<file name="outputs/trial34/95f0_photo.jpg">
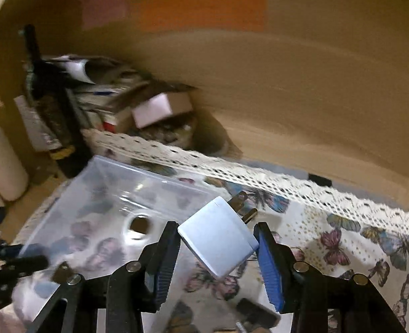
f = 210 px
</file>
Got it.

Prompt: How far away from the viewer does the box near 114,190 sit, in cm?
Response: 26.8 cm

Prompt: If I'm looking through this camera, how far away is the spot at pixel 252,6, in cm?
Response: 20.6 cm

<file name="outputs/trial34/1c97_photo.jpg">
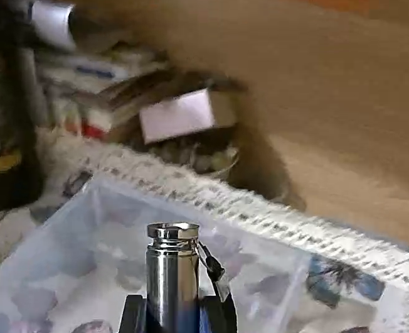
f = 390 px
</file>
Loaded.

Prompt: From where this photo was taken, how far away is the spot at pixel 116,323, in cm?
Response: 25.4 cm

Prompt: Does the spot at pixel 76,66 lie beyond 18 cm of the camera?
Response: Yes

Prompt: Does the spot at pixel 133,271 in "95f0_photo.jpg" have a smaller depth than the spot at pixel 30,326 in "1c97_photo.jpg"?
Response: Yes

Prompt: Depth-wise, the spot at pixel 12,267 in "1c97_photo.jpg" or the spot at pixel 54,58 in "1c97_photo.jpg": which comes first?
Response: The spot at pixel 12,267 in "1c97_photo.jpg"

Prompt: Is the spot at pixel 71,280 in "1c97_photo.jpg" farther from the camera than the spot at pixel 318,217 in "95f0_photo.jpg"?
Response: Yes

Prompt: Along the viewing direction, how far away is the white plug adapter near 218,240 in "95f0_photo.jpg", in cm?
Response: 10.3 cm

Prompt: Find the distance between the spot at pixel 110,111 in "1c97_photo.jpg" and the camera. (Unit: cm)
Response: 34.7 cm

